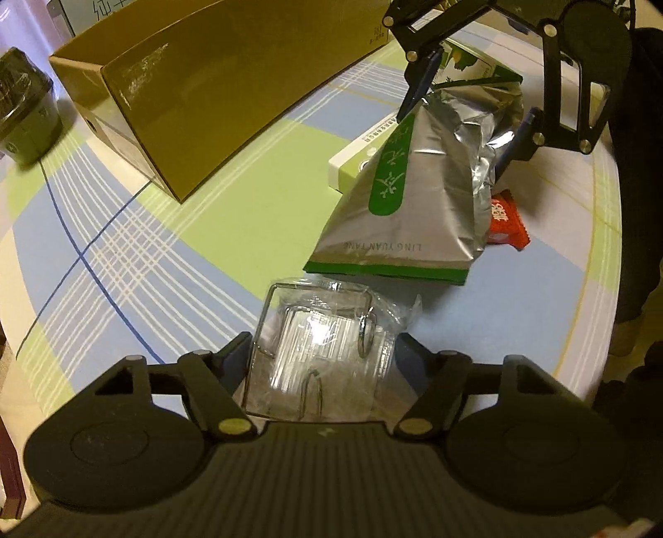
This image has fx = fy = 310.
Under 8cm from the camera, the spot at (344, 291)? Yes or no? no
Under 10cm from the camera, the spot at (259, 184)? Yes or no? no
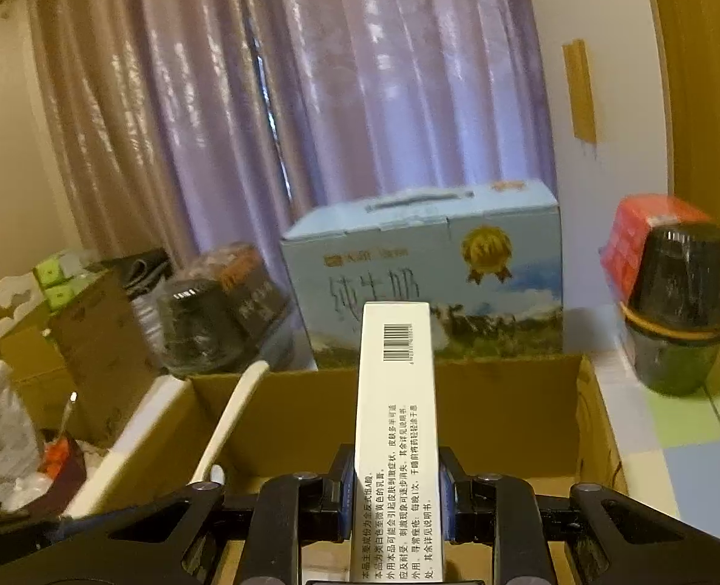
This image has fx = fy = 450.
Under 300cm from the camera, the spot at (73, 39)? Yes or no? yes
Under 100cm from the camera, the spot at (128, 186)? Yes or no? no
